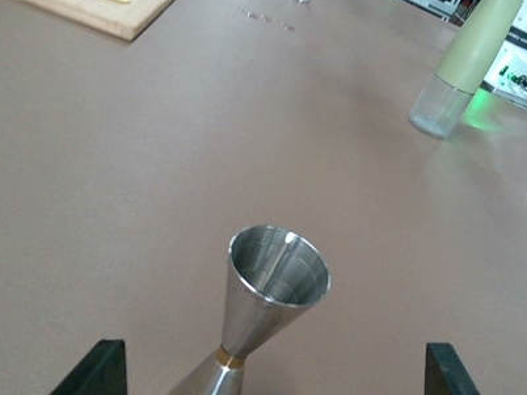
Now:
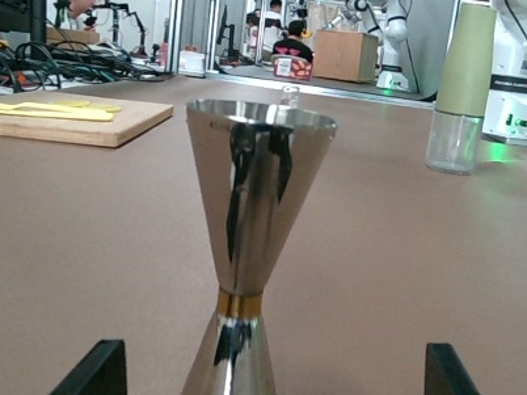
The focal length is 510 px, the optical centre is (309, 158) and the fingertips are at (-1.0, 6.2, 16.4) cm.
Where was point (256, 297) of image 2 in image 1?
[243, 358]
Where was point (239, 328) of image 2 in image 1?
[227, 373]
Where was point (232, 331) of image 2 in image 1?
[223, 372]
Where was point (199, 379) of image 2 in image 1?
[193, 390]
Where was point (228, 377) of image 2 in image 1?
out of view
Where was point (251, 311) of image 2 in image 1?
[237, 365]
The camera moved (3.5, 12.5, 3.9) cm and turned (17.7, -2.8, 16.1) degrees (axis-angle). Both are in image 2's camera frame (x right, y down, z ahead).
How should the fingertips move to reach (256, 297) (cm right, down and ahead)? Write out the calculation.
Match in image 1: (243, 358)
Lens distortion: small
Corrected for the turn = (243, 358) rotated by (-17.7, 2.8, -16.1) degrees = (352, 580)
Parallax in y = 580 − 297 = 283 px
Pixels from centre = 580 − 158 = 422 px
Depth = (focal length × move down − pixels from centre × move ahead) ÷ parallax = (510 × 12.5 − 422 × 3.9) ÷ 283 = (6375 − 1645.8) ÷ 283 = 4729.2 ÷ 283 = 16.7 cm
Right of the camera = (x − centre x) × depth ÷ focal length = (256 − 309) × 16.7 ÷ 510 = -1.7 cm
Down from the camera = (y − centre y) × depth ÷ focal length = (297 − 158) × 16.7 ÷ 510 = 4.6 cm
From the fingertips = (right, down, depth) − fingertips = (-1.7, 4.6, 16.7) − (-1.0, 6.2, 16.4) = (-0.7, -1.6, 0.3) cm
Would closing now pinch that exact spot? maybe
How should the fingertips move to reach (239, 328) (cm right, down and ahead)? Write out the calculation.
Match in image 1: (227, 373)
Lens distortion: small
Corrected for the turn = (227, 373) rotated by (-17.7, 2.8, -16.1) degrees = (339, 606)
Parallax in y = 606 − 328 = 278 px
Pixels from centre = 606 − 158 = 448 px
Depth = (focal length × move down − pixels from centre × move ahead) ÷ parallax = (510 × 12.5 − 448 × 3.9) ÷ 278 = (6375 − 1747.2) ÷ 278 = 4627.8 ÷ 278 = 16.6 cm
Right of the camera = (x − centre x) × depth ÷ focal length = (239 − 309) × 16.6 ÷ 510 = -2.3 cm
Down from the camera = (y − centre y) × depth ÷ focal length = (328 − 158) × 16.6 ÷ 510 = 5.5 cm
From the fingertips = (right, down, depth) − fingertips = (-2.3, 5.5, 16.6) − (-1.0, 6.2, 16.4) = (-1.3, -0.7, 0.2) cm
Would closing now pinch that exact spot? yes
